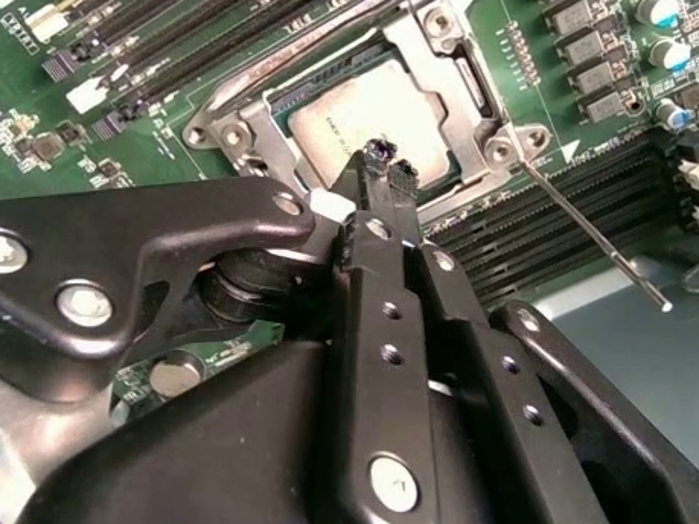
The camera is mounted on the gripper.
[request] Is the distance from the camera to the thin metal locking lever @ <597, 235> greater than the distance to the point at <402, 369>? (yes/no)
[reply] yes
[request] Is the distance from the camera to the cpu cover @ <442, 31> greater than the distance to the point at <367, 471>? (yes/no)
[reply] yes
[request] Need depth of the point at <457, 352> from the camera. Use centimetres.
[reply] 10.1 centimetres
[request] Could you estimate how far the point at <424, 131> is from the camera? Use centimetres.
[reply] 18.5 centimetres
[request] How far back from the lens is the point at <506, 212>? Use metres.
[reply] 0.207 metres
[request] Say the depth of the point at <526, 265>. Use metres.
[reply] 0.222 metres
